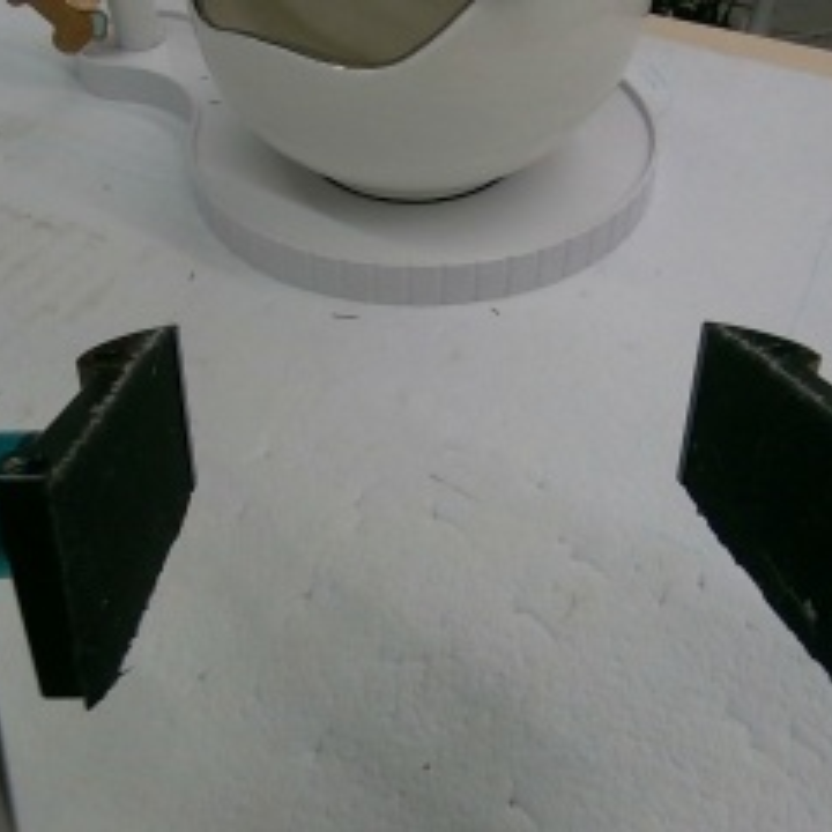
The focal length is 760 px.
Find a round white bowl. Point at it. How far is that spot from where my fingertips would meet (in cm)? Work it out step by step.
Where the fingertips would meet: at (435, 473), depth ≈ 11.2 cm
Round white bowl: at (421, 126), depth ≈ 19.5 cm
Ahead = object depth − fingertip depth = 19.5 − 11.2 = 8.3 cm
Right of the fingertips ≈ 0.3 cm
Down from the fingertips ≈ -8.4 cm
Straight-line distance = √(ahead² + right² + down²) = √(8.3² + 0.3² + (-8.4)²) = 11.8 cm
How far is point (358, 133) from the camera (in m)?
0.201
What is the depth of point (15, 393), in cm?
20.9
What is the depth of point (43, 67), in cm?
34.3
